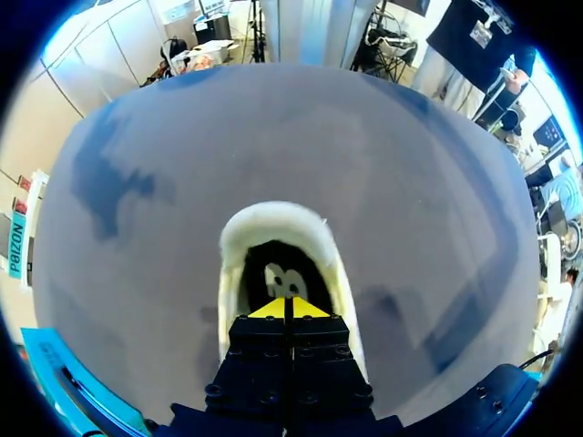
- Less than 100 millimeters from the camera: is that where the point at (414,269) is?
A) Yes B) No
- B)
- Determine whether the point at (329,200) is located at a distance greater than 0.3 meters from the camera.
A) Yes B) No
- B)
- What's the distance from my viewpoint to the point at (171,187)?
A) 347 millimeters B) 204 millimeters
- B)
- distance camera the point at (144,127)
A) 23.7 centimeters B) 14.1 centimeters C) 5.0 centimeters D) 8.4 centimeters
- A)
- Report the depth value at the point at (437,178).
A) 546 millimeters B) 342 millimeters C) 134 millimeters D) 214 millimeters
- D)
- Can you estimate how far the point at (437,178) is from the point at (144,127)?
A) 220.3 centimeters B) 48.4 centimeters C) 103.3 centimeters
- B)
